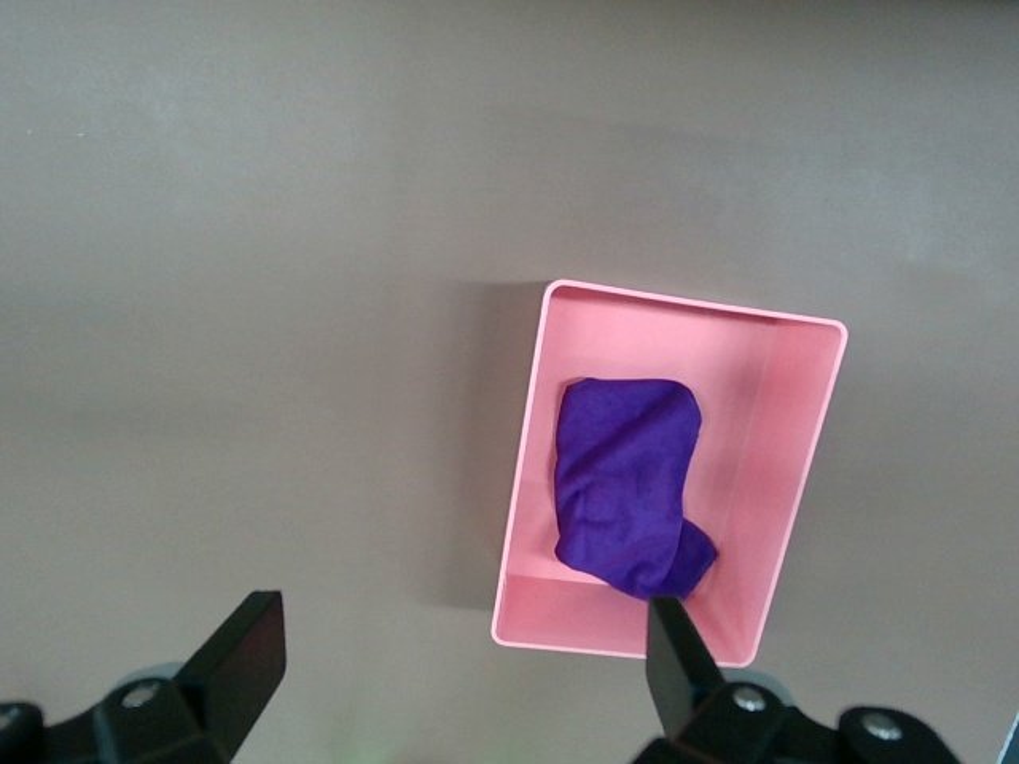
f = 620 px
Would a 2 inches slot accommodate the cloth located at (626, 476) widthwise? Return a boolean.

False

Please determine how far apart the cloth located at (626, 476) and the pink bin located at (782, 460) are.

5.5 inches.

